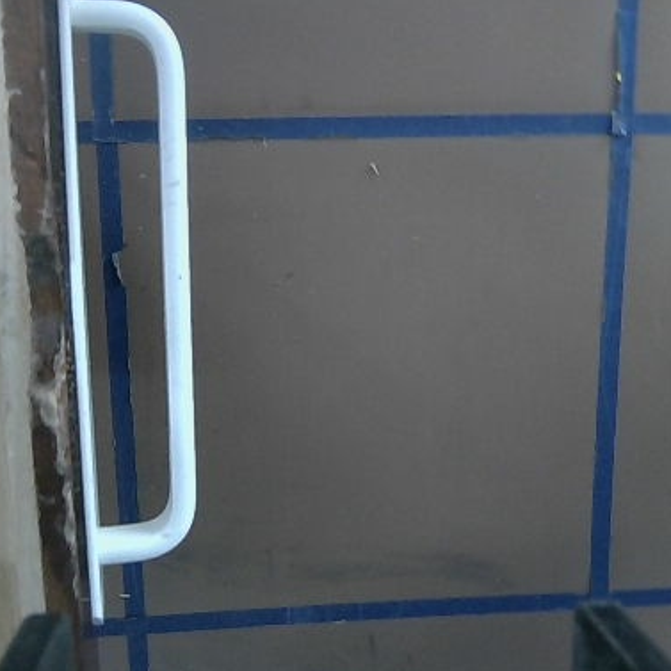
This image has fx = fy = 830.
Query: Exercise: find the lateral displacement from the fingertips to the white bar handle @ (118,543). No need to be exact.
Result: 0.05m left
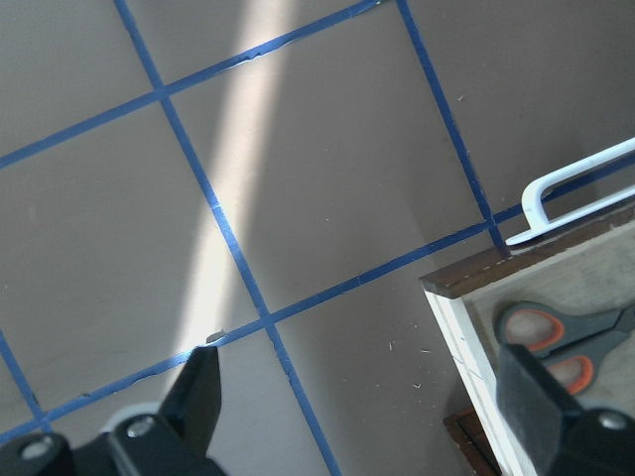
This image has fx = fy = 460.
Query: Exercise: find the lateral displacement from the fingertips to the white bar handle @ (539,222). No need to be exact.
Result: 0.12m right
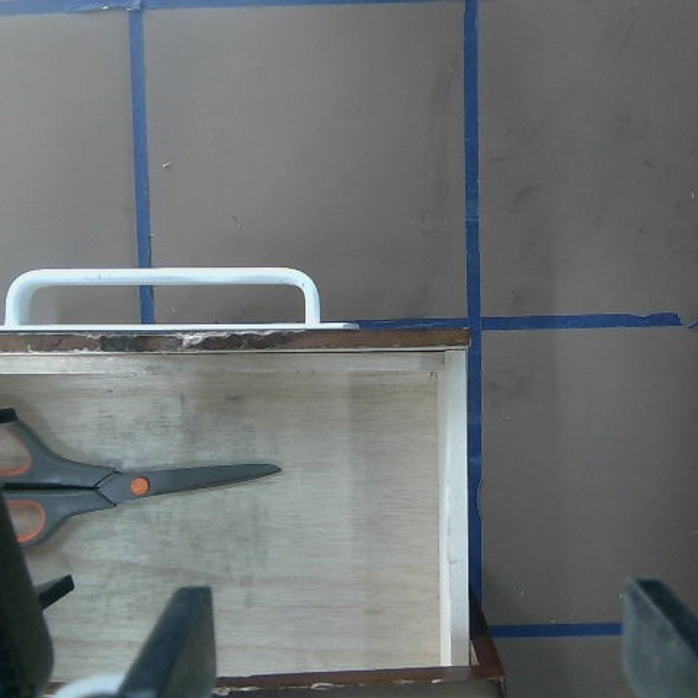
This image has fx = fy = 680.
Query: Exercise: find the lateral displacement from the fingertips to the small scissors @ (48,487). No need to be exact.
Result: 0.19m left
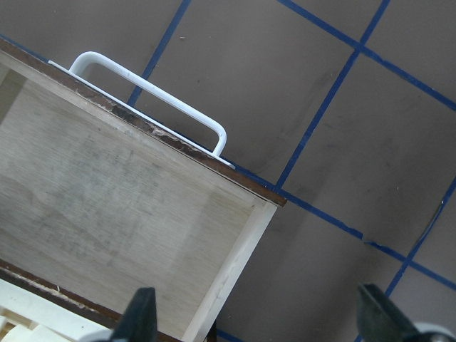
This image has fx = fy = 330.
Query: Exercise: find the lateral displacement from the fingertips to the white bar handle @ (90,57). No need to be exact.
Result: 0.14m left
